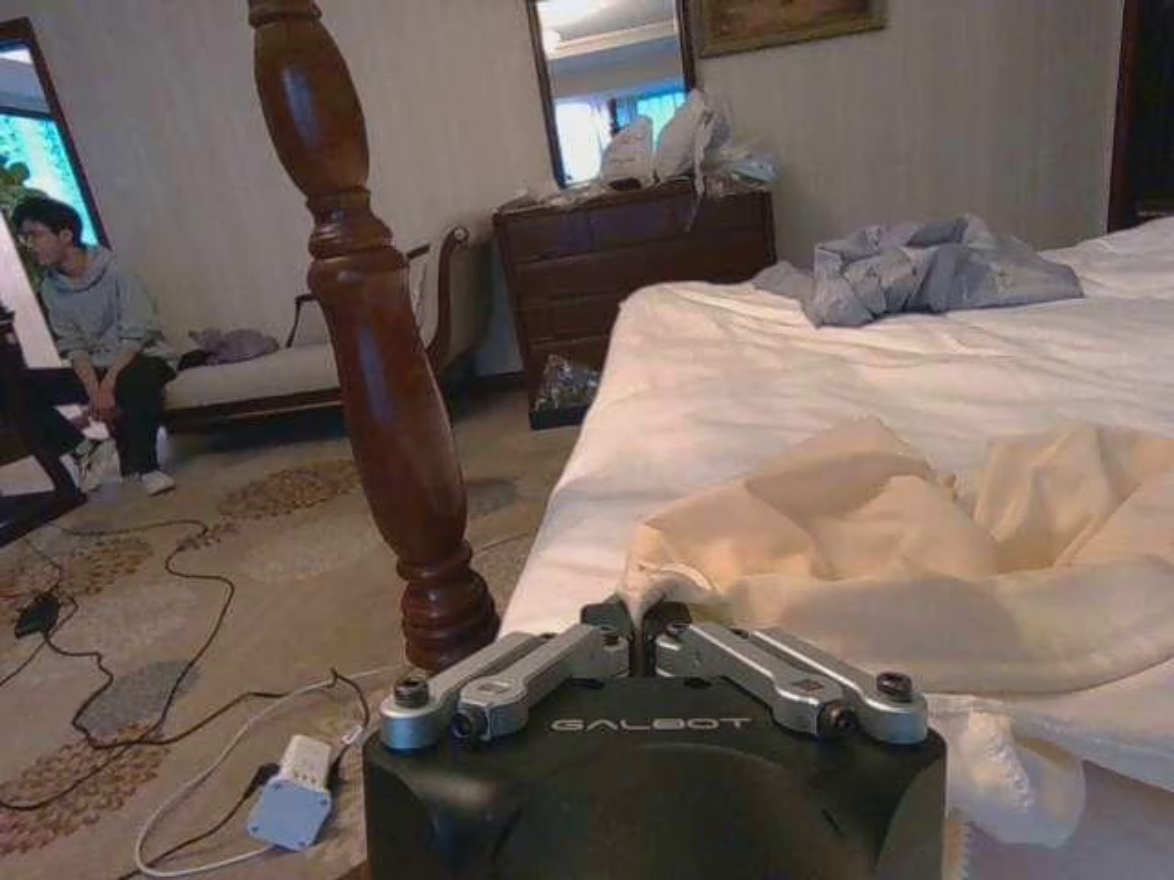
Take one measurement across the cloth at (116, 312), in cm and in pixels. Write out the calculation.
Real size ≈ 41.3 cm
Endpoints: (58, 338), (148, 298)
Size in pixels = √((148 - 58)² + (338 - 298)²) = 98 px
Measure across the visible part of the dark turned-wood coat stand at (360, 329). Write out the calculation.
Real size ≈ 7.6 cm
Endpoints: (330, 338), (412, 316)
Size in pixels = √((412 - 330)² + (338 - 316)²) = 85 px
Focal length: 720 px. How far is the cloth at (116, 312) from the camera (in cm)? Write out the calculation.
Depth = focal length × real size / size in pixels = 720 × 41.3 / 98 = 303.4 cm
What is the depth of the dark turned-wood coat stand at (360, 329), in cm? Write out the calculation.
Depth = focal length × real size / size in pixels = 720 × 7.6 / 85 = 64.4 cm
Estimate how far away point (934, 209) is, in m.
3.351
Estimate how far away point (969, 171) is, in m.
3.301
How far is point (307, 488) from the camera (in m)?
2.771
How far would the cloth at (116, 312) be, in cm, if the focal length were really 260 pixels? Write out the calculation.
Depth = focal length × real size / size in pixels = 260 × 41.3 / 98 = 109.6 cm
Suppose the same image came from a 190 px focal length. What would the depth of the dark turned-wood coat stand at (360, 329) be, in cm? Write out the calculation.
Depth = focal length × real size / size in pixels = 190 × 7.6 / 85 = 17.0 cm
